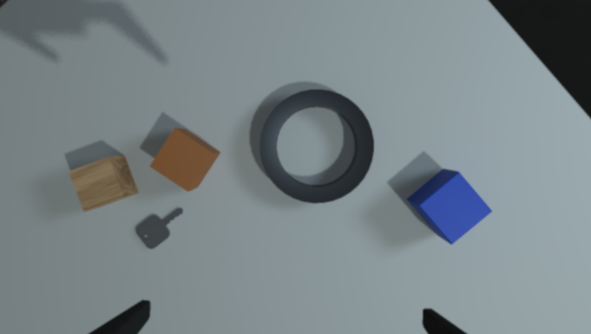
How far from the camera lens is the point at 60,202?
0.466m

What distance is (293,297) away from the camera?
47.1cm

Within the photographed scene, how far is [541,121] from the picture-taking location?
18.15 inches

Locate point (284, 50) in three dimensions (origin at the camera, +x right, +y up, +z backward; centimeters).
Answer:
(-1.1, 11.3, -45.8)

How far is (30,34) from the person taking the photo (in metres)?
0.457

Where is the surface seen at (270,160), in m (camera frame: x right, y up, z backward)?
(-0.023, 0.006, -0.440)

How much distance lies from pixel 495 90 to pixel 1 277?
523 millimetres

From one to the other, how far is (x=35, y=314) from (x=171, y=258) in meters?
0.150

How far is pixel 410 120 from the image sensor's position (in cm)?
46.1

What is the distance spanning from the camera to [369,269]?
1.539ft

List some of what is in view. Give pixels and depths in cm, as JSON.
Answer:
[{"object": "cube", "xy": [185, 159], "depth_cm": 42.2}, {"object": "key", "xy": [155, 229], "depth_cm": 46.4}]

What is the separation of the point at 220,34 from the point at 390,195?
8.99 inches

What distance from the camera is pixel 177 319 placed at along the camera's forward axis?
47.2 cm

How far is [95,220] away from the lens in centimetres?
46.7

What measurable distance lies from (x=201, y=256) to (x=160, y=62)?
7.69 inches
